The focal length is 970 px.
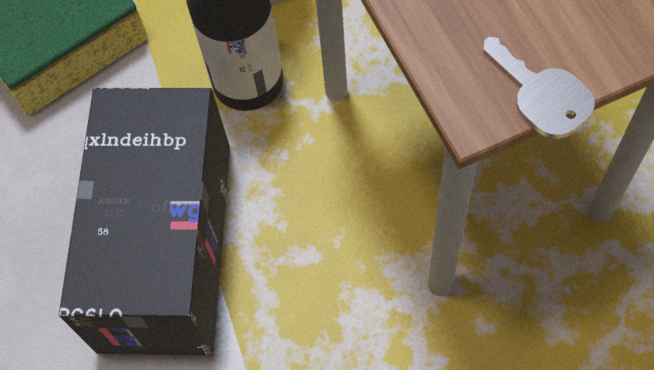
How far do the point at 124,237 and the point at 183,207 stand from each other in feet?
0.115

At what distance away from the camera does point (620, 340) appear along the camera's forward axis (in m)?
0.560

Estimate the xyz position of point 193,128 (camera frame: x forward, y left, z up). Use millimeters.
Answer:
(546, 75, 32)

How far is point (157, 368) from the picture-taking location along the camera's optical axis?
567 millimetres

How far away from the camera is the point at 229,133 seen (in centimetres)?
63.1

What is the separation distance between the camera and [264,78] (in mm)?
610

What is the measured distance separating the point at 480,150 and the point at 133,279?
0.215 meters

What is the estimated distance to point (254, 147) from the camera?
62.6cm

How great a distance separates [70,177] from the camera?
0.623 meters

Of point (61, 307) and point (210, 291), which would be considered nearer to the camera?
point (61, 307)

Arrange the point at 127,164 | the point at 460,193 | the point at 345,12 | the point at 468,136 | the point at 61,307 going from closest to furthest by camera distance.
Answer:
the point at 468,136 < the point at 460,193 < the point at 61,307 < the point at 127,164 < the point at 345,12

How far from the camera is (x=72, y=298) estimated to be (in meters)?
0.507

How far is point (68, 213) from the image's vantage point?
0.612 metres

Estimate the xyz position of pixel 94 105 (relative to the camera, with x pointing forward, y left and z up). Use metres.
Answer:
(0.556, 0.133, 0.045)

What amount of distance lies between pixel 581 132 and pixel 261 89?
0.206 m

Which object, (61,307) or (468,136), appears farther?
(61,307)

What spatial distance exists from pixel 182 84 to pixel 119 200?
0.465ft
